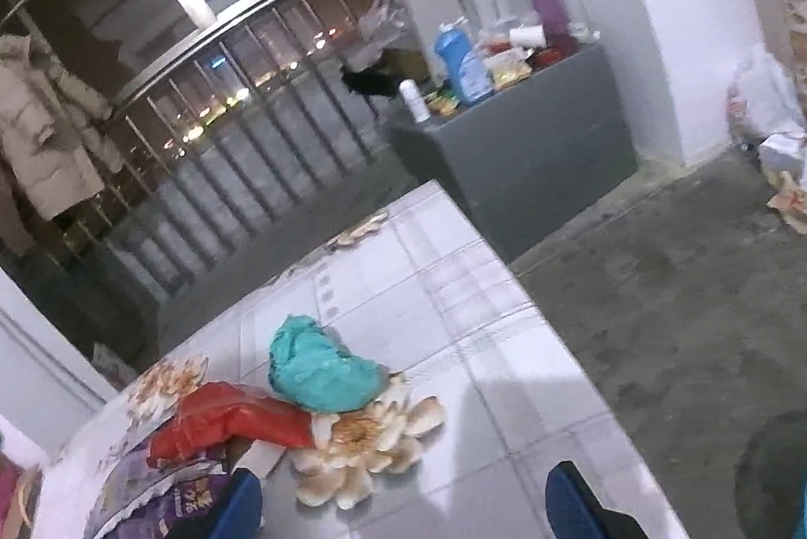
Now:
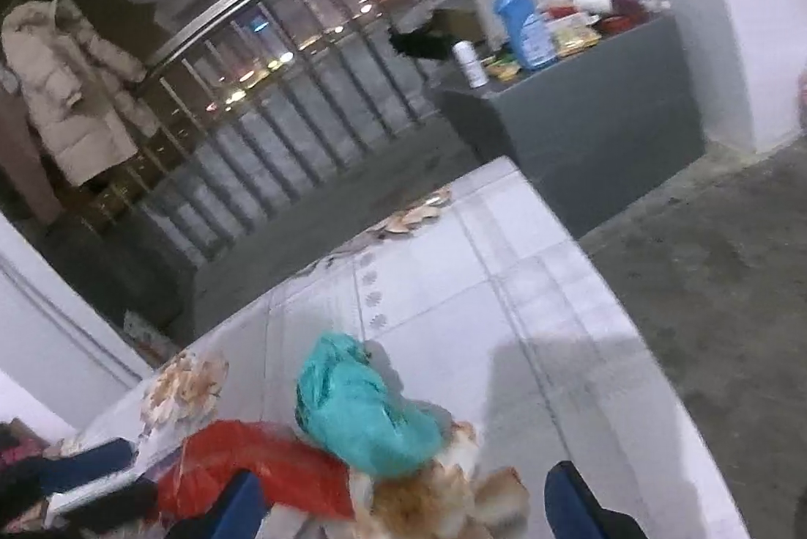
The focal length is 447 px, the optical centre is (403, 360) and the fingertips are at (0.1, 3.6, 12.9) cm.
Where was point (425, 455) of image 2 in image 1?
[368, 391]
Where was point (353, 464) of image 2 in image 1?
[314, 408]
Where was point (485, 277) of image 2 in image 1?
[414, 271]
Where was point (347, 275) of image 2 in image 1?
[306, 280]
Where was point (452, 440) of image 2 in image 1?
[389, 384]
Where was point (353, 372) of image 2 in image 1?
[313, 338]
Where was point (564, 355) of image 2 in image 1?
[471, 318]
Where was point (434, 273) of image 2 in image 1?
[375, 272]
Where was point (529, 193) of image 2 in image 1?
[450, 207]
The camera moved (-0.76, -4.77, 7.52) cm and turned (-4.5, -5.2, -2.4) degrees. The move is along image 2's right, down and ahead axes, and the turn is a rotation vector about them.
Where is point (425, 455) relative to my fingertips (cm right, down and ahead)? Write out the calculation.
Same point in image 1: (368, 391)
Lens distortion: small
With the camera's turn undone = (368, 391) rotated by (4.5, 5.2, 2.4) degrees = (408, 355)
Disparity in y = 355 - 455 = -100 px
Pixels from centre = 355 - 360 = -5 px
Depth = (focal length × move down - pixels from centre × move ahead) / disparity = (447 × (-4.77) - (-5) × 7.52) / (-100) = (-2132.19 - (-37.6)) / (-100) = -2094.59 / (-100) = 20.9 cm
Right of the camera = (x - centre x) × depth / focal length = (425 - 403) × 20.9 / 447 = 1.0 cm
Down from the camera = (y - centre y) × depth / focal length = (455 - 360) × 20.9 / 447 = 4.4 cm
Offset = (right, down, depth) - fingertips = (1.0, 4.4, 20.9) - (0.1, 3.6, 12.9) = (0.9, 0.8, 8.0) cm
If I closed now, would that point be between the fingertips? no
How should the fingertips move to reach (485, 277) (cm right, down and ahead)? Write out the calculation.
Same point in image 1: (414, 271)
Lens distortion: small
With the camera's turn undone = (414, 271) rotated by (4.5, 5.2, 2.4) degrees = (460, 235)
Disparity in y = 235 - 277 = -42 px
Pixels from centre = 235 - 360 = -125 px
Depth = (focal length × move down - pixels from centre × move ahead) / disparity = (447 × (-4.77) - (-125) × 7.52) / (-42) = (-2132.19 - (-940)) / (-42) = -1192.19 / (-42) = 28.4 cm
Right of the camera = (x - centre x) × depth / focal length = (485 - 403) × 28.4 / 447 = 5.2 cm
Down from the camera = (y - centre y) × depth / focal length = (277 - 360) × 28.4 / 447 = -5.3 cm
Offset = (right, down, depth) - fingertips = (5.2, -5.3, 28.4) - (0.1, 3.6, 12.9) = (5.1, -8.9, 15.5) cm
If I closed now, would that point be between the fingertips? no
